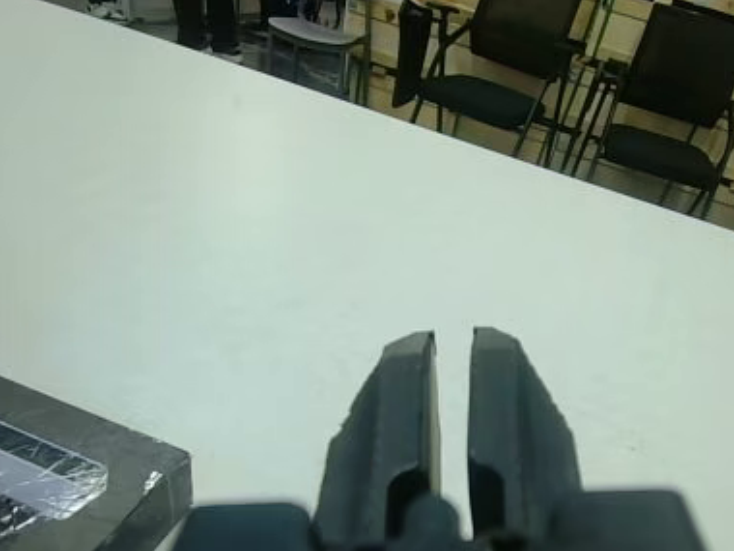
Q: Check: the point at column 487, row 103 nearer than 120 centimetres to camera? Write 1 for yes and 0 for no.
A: 0
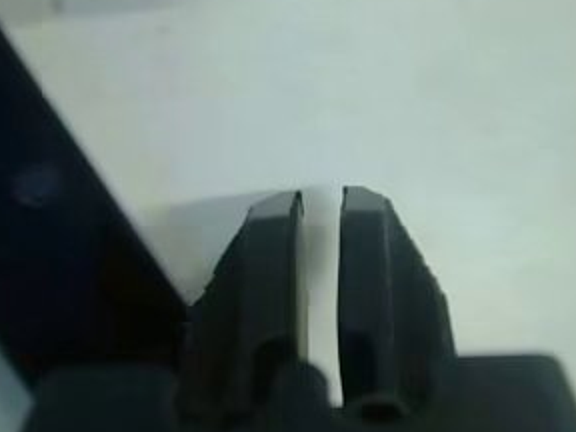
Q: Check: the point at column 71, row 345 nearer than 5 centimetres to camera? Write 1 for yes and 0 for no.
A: 0
